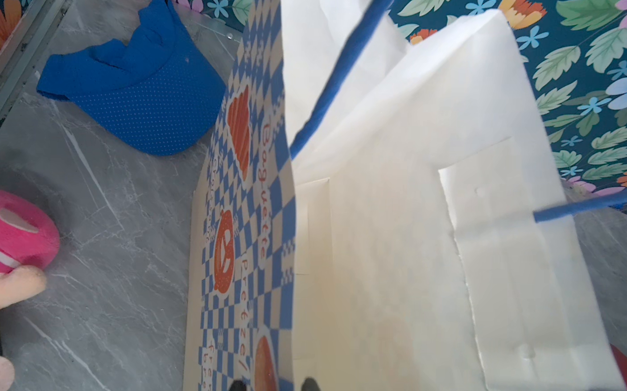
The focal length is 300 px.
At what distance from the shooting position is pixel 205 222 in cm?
25.5

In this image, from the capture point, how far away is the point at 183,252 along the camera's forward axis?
322mm

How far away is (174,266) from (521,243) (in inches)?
11.96

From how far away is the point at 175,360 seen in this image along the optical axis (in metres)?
0.281

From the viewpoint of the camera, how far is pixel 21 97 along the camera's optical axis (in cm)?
31.0

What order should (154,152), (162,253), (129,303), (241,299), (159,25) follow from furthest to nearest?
(159,25) > (154,152) > (162,253) > (129,303) > (241,299)

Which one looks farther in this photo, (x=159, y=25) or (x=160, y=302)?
(x=159, y=25)

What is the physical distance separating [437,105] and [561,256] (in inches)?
3.92

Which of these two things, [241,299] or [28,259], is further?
[28,259]

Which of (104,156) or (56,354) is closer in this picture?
(56,354)

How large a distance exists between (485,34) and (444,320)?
0.492 ft

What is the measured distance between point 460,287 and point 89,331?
322 millimetres

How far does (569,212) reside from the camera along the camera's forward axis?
0.147 meters

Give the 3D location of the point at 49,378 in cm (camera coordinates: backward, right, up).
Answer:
(-23.2, -24.3, -15.7)

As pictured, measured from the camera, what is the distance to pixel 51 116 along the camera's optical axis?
1.027ft

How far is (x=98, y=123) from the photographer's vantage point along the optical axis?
0.327m

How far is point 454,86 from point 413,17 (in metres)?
0.327

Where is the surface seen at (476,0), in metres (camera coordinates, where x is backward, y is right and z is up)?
(-0.445, 0.206, 0.234)

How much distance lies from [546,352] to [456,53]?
5.92 inches

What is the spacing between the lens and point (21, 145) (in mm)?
290

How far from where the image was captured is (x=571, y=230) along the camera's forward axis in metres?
0.146

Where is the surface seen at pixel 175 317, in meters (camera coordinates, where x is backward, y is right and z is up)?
(-0.294, -0.149, -0.122)

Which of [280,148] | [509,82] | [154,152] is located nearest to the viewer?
[280,148]
